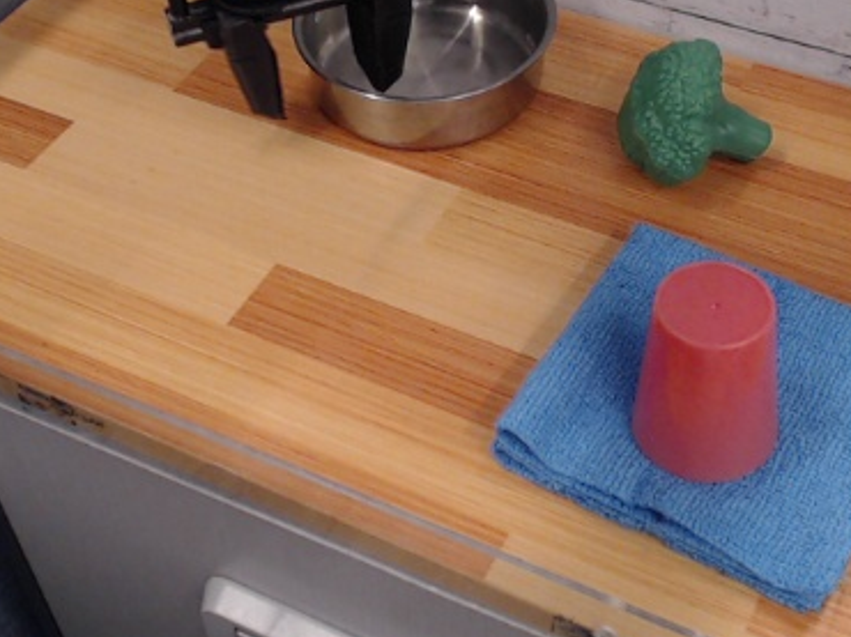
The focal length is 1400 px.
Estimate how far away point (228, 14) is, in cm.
47.1
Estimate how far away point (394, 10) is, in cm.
49.3
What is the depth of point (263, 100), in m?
0.501
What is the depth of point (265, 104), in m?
0.503
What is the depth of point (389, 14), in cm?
49.4
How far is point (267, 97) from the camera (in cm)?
50.1
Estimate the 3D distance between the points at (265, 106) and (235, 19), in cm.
4.3
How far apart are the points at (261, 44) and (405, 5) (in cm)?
5.3
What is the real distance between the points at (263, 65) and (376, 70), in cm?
4.9
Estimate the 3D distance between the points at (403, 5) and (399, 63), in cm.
2.7
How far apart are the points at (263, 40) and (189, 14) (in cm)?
2.6
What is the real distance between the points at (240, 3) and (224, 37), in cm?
1.6
